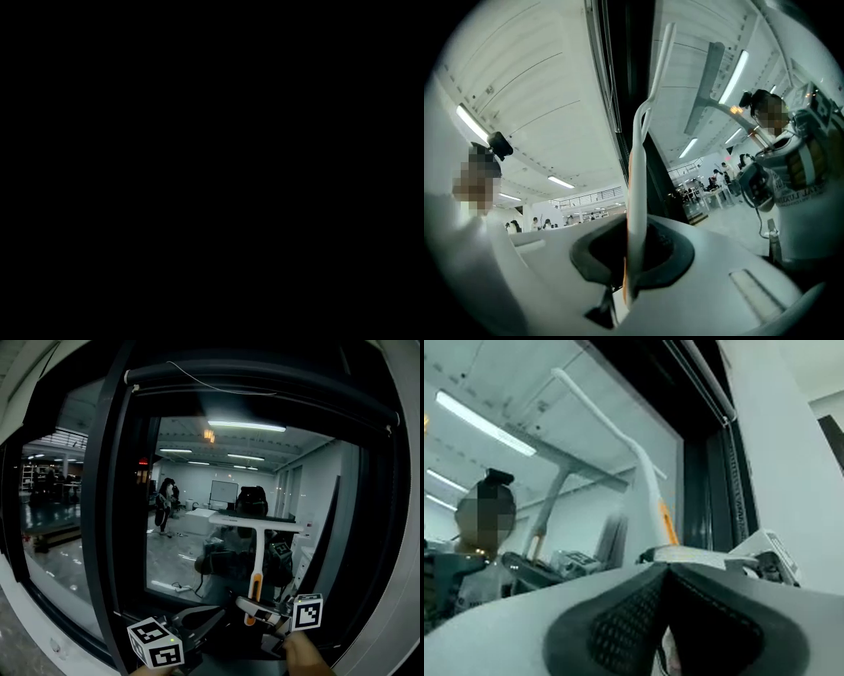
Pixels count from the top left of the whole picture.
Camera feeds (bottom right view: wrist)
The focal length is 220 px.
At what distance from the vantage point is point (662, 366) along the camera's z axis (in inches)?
18.22

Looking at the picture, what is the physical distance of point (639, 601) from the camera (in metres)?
0.090

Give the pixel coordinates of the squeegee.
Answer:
(645, 470)

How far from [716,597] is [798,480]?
1.833 feet

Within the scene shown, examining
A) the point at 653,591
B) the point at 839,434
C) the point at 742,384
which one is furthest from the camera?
the point at 742,384

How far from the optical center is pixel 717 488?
0.566 meters

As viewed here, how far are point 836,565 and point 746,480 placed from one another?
30.8 cm

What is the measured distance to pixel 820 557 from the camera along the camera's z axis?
388 millimetres

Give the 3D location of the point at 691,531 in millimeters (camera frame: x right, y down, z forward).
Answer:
(155, 66, 585)

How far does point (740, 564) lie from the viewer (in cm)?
15.7

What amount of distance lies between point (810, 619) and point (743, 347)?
1105 mm

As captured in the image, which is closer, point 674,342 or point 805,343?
point 674,342

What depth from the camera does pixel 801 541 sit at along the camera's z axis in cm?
42.5

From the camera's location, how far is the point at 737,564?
156 millimetres

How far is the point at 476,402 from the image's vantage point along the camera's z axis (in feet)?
6.294

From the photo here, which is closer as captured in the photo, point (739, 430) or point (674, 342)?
point (674, 342)

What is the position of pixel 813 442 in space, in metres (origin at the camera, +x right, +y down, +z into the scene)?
(0.490, -0.158, 0.460)

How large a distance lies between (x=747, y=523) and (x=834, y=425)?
44.3 centimetres
